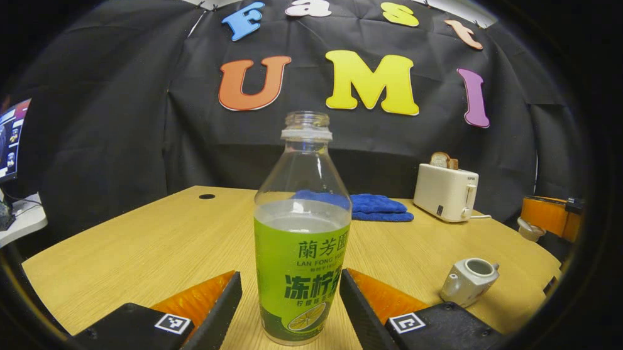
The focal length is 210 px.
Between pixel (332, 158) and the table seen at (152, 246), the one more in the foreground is the table seen at (152, 246).
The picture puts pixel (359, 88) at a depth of 62.8 centimeters.
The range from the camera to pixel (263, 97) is 65.7 centimeters.
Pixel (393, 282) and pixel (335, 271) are 16.9 centimeters apart.
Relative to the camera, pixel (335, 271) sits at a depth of 11.1 centimeters.
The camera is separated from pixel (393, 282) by 21.5 centimeters.
